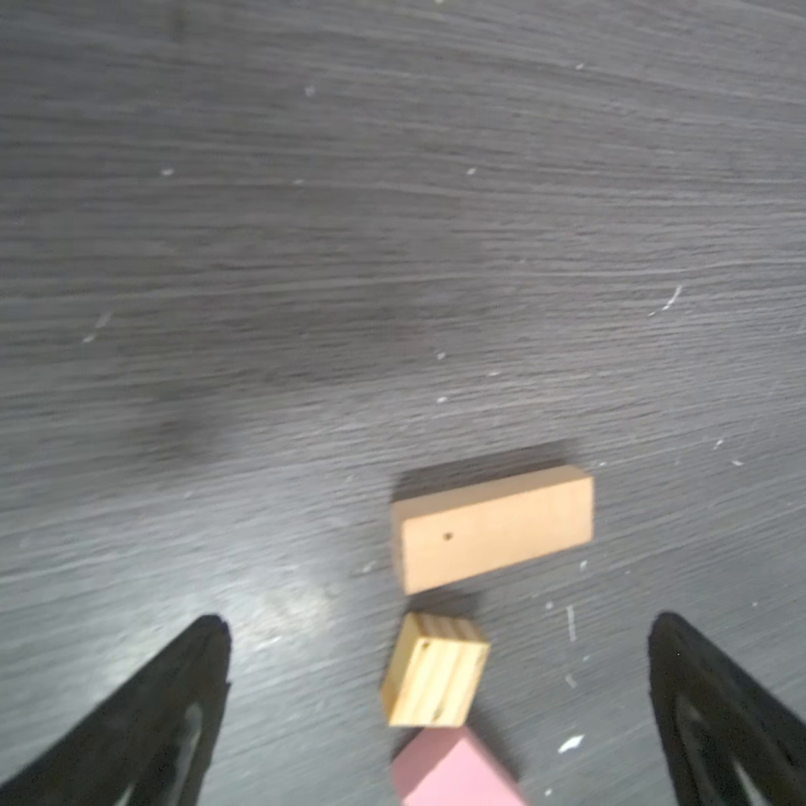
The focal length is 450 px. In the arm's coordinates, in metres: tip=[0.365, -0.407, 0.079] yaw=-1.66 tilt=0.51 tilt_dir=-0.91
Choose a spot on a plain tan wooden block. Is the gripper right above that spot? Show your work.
Plain tan wooden block: pixel (473, 530)
Where the gripper would land: (353, 527)
Error right in the image ≈ 0.037 m
Error up in the image ≈ -0.001 m
Image right, in the arm's axes = (cos(yaw), sin(yaw)) = (cos(-1.66), sin(-1.66)) = (-0.089, -0.996)
Image up, in the arm's axes = (-sin(yaw), cos(yaw)) = (0.996, -0.089)
Move = error right × image right + error up × image up = 0.037 × (-0.089, -0.996) + (-0.001) × (0.996, -0.089) = (-0.004, -0.037) m
New position = tip + move = (0.365, -0.407) + (-0.004, -0.037) = (0.361, -0.444) m
Distance to move = √((-0.004)² + (-0.037)²) = 0.037 m
Lined up (within 0.02 m)? 0.037 ≥ 0.02, so no
